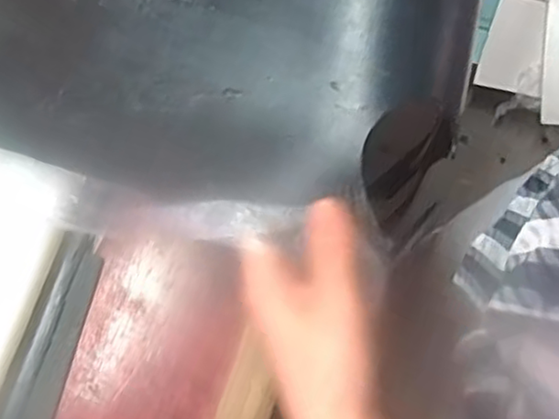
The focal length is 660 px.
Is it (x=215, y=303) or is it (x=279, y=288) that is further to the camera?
(x=215, y=303)

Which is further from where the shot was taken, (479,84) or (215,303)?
(479,84)

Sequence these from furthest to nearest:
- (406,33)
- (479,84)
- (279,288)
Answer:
(479,84), (406,33), (279,288)

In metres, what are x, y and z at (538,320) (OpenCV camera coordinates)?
(0.114, 0.047, 0.311)

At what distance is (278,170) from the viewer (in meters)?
0.359

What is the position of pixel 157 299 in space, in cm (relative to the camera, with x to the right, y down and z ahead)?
(-8.4, 5.9, 45.5)

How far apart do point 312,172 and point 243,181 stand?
0.038 meters

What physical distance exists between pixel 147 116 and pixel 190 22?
0.067 metres

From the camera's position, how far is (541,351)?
30.6 cm

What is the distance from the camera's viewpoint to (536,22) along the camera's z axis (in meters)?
1.239

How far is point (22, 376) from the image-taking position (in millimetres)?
434

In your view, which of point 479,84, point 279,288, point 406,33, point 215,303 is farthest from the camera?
point 479,84

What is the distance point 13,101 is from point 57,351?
168mm

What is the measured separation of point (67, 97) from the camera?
0.392m

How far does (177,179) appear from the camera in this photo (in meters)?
0.361

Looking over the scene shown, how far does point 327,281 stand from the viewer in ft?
1.052

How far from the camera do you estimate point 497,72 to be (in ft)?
4.226

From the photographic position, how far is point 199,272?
45.5 centimetres

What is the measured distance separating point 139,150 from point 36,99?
0.266ft

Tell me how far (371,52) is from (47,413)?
30.5cm

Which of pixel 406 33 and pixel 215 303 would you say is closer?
pixel 406 33

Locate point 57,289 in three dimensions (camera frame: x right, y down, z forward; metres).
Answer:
(-0.151, 0.052, 0.446)
